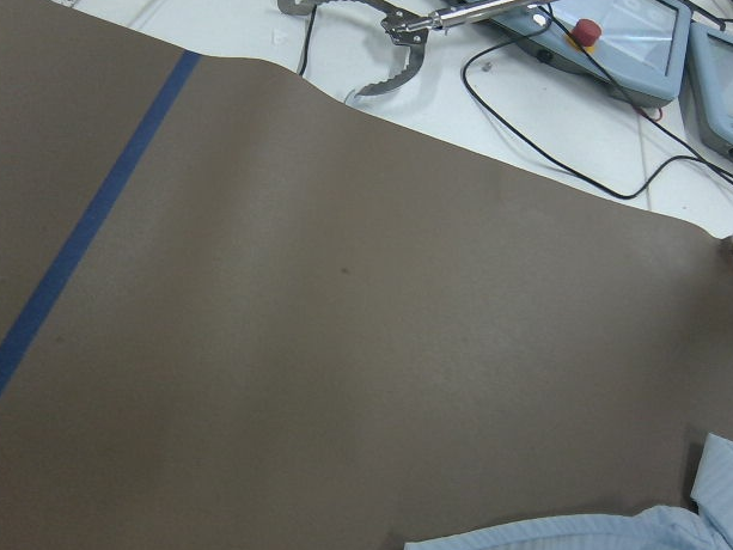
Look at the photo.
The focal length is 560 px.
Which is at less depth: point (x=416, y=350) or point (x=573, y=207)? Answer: Point (x=416, y=350)
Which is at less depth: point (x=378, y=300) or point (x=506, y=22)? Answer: Point (x=378, y=300)
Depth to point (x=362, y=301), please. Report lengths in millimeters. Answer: 276 mm
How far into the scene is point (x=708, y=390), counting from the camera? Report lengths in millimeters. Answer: 309 mm
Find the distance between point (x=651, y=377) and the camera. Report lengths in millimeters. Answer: 303 mm
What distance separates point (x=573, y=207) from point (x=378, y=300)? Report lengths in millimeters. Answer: 158 mm
